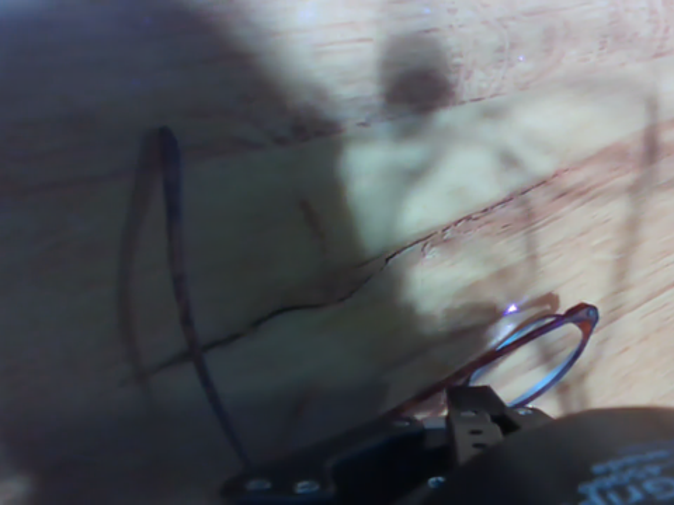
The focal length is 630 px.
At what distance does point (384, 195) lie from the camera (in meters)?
0.207

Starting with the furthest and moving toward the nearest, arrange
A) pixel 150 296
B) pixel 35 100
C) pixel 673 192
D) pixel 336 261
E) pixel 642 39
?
pixel 673 192 > pixel 642 39 > pixel 336 261 > pixel 150 296 > pixel 35 100

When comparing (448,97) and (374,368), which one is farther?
(374,368)

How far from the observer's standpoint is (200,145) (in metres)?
0.179

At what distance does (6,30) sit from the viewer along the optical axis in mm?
154

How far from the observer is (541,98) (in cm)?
22.0

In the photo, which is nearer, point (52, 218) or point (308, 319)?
point (52, 218)

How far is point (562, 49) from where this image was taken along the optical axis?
21.7 centimetres

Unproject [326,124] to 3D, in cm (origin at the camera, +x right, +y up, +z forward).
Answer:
(-0.3, 3.9, 19.2)

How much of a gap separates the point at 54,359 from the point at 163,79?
0.083m

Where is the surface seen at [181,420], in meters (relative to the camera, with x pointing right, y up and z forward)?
(-0.049, -0.053, 0.203)

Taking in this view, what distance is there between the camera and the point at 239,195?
0.617ft

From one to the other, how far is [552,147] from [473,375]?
0.091 m

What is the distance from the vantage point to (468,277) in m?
0.230

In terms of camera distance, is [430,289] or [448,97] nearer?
[448,97]

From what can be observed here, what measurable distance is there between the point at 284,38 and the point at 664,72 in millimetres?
152

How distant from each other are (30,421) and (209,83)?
10.8 centimetres

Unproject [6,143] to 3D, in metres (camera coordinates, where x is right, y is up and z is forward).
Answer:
(-0.082, 0.027, 0.161)

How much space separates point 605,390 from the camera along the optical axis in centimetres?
28.0

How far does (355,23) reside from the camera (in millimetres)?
186

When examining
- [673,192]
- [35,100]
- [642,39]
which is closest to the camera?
[35,100]

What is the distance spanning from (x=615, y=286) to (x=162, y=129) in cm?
19.2

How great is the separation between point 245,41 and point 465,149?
0.082m
